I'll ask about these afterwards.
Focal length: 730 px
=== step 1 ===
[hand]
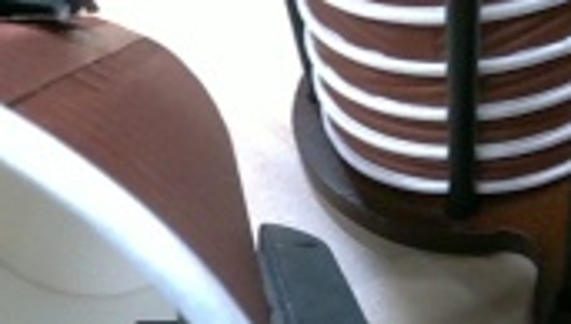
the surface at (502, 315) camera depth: 19.3 centimeters
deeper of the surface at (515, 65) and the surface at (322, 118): the surface at (322, 118)
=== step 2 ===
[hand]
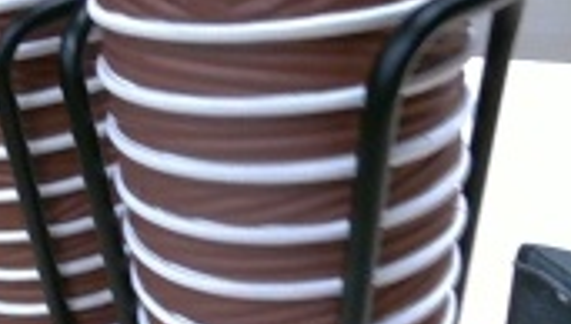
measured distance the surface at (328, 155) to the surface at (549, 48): 159.0 centimeters
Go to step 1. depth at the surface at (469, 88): 17.0 centimeters
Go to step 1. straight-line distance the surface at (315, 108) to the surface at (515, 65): 8.2 centimeters
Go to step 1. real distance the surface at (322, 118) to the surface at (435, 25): 7.2 centimeters
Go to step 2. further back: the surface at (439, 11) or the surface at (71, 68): the surface at (71, 68)
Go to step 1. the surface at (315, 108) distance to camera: 23.9 centimeters
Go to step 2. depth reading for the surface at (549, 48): 163.0 centimeters
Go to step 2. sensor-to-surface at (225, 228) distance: 15.4 centimeters
